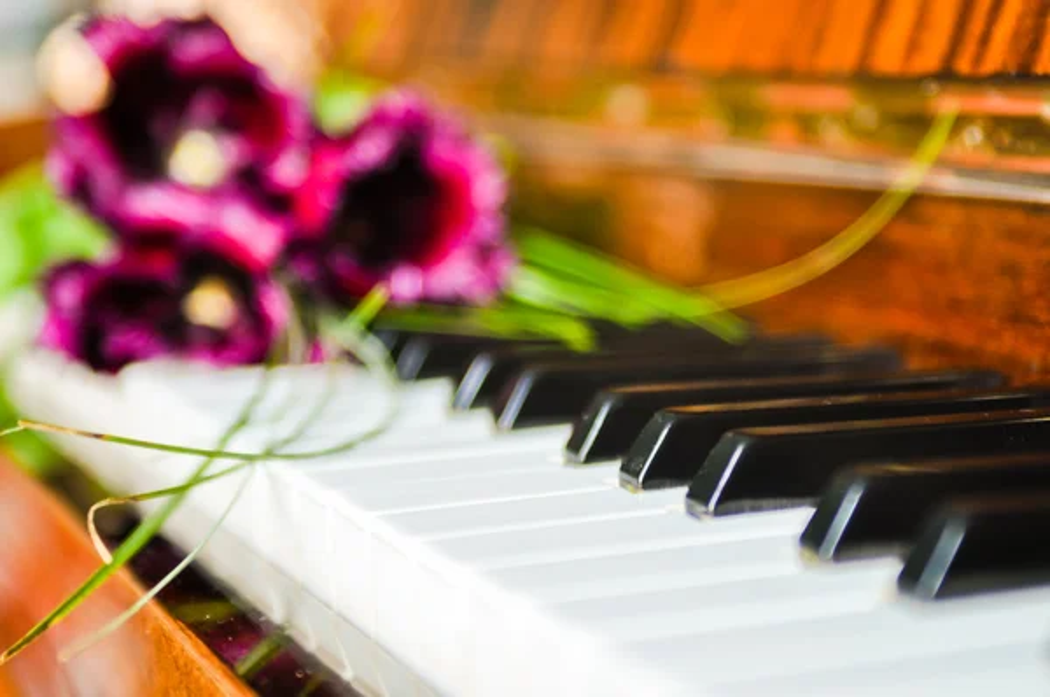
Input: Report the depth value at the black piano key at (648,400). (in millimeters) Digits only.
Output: 346
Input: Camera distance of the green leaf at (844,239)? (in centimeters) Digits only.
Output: 42.2
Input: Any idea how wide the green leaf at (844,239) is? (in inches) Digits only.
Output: 0.2
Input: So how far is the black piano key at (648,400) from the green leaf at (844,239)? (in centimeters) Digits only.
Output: 9.6
